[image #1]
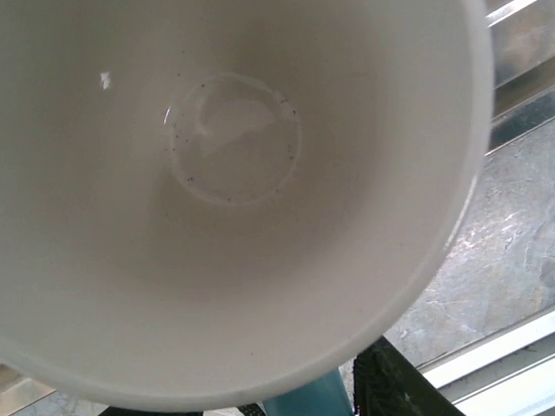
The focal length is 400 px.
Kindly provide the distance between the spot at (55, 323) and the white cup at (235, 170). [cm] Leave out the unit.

9.1

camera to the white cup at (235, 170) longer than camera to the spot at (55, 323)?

yep

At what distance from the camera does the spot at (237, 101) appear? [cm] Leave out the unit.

13.9

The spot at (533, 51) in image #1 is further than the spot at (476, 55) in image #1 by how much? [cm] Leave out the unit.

9.9

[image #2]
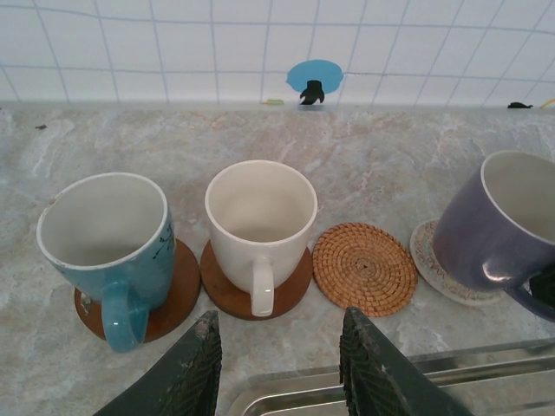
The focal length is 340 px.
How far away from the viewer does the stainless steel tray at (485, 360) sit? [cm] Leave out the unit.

29.2

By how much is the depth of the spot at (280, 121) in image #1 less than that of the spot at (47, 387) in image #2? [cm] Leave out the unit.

12.0

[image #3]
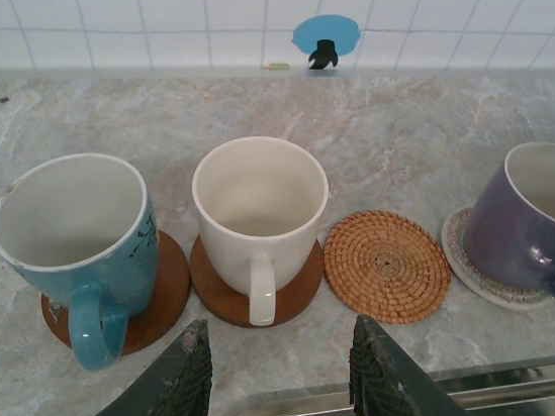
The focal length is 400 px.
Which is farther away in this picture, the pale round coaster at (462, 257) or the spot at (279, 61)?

spot at (279, 61)

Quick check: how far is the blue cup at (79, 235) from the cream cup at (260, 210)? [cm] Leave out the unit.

12.8

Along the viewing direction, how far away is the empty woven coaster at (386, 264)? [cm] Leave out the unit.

33.7

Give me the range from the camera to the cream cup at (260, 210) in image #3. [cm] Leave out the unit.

30.1

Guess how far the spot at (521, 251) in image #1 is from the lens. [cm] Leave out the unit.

15.8

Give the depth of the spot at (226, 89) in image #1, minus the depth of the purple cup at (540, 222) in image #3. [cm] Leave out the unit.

-12.1

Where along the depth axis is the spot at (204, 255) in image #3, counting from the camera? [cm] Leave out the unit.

32.3

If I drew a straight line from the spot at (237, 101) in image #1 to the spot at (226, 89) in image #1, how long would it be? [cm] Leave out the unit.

0.6

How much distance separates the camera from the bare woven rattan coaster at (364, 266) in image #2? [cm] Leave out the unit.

34.6

